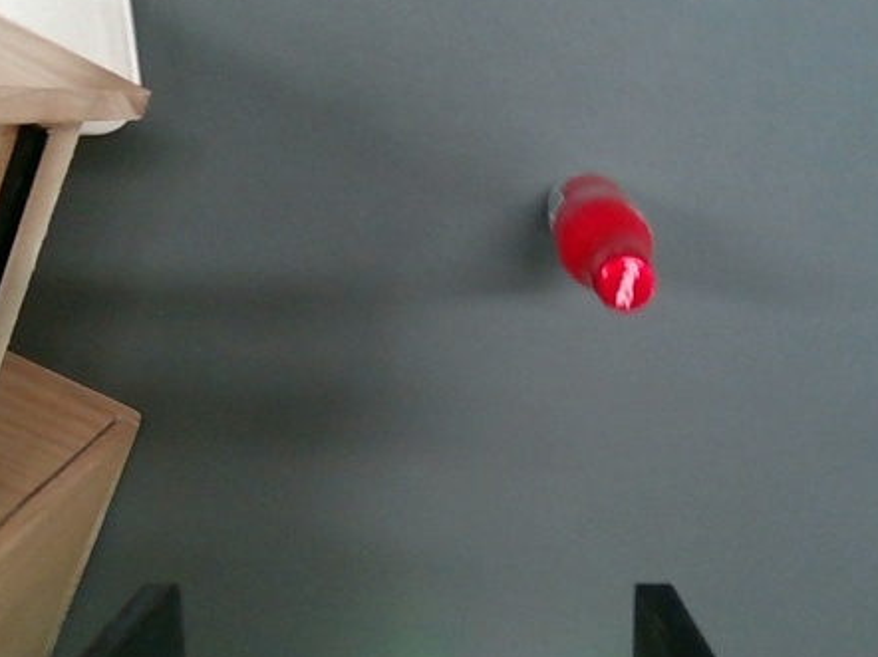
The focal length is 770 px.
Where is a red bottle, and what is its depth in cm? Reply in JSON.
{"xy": [604, 241], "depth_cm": 38.6}
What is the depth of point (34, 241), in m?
0.354
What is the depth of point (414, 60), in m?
0.507
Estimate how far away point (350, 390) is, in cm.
59.2
